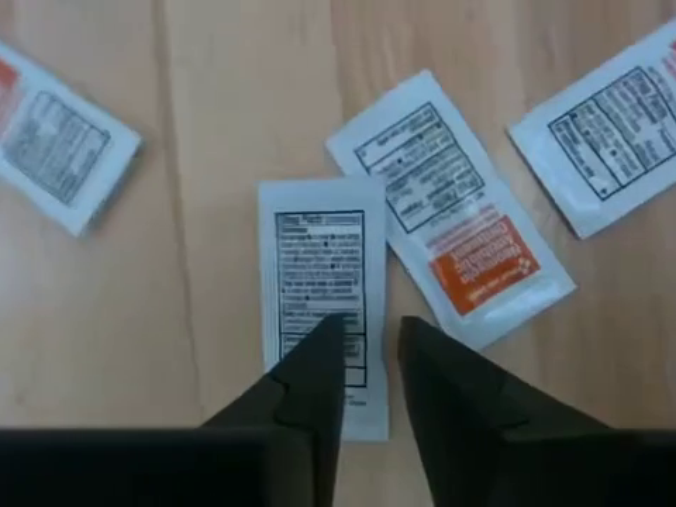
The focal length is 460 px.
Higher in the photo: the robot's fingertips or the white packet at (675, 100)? the white packet at (675, 100)
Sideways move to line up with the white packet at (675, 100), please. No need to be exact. right by 72 mm
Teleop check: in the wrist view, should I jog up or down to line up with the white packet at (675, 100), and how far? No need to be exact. up by 51 mm
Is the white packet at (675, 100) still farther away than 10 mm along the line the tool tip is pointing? yes
